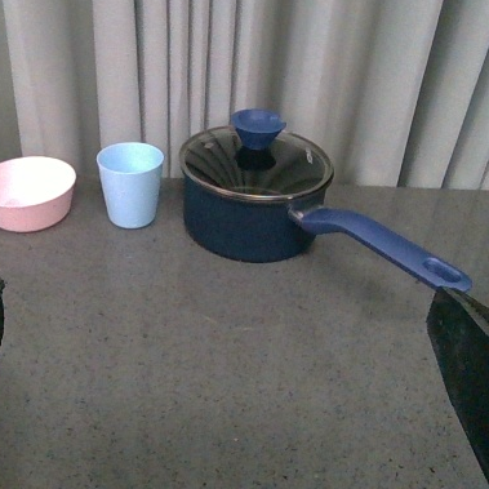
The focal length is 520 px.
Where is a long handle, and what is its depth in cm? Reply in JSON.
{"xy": [387, 247], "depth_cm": 41.1}
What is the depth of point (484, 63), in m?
0.61
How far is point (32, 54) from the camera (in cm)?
61.8
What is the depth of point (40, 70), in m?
0.63
